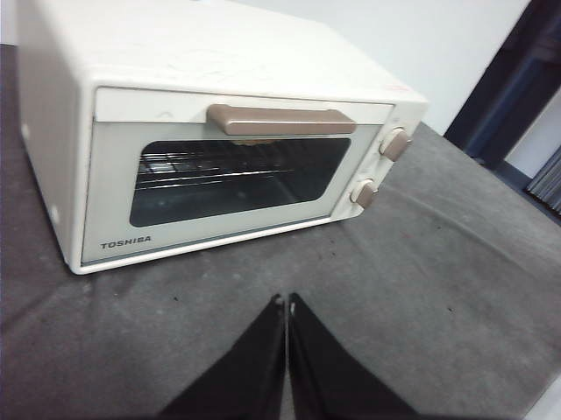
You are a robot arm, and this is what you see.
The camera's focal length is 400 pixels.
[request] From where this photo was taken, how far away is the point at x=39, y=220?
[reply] It's roughly 38.8 centimeters from the lens.
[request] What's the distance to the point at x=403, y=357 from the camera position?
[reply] The depth is 42.6 centimeters.
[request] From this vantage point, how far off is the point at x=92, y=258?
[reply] The camera is 33.1 centimeters from the point at x=92, y=258.
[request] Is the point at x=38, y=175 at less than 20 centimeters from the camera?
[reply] no
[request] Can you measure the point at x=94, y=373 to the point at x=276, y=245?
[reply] My estimate is 24.1 centimeters.
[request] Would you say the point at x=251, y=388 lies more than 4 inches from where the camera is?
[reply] no
